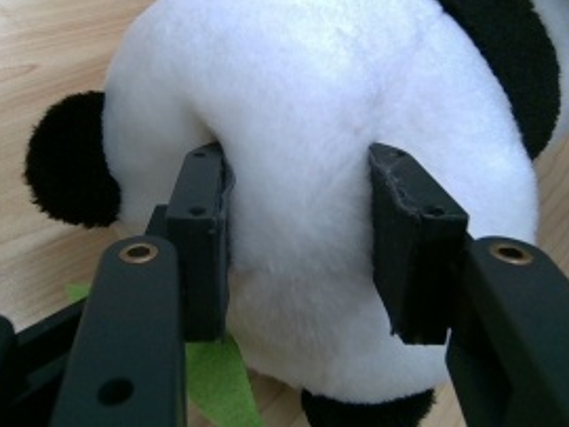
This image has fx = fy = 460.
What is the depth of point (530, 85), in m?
0.132
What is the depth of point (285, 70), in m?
0.108
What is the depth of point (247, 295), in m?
0.118
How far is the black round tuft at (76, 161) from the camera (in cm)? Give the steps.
True size: about 2.3 cm
Endpoints: (25, 171), (104, 157)
Size in the image = sqrt((104 - 25)^2 + (171 - 157)^2) = 80 px
Depth = focal length * true size / size in the image = 460 * 2.3 / 80 = 13.2 cm
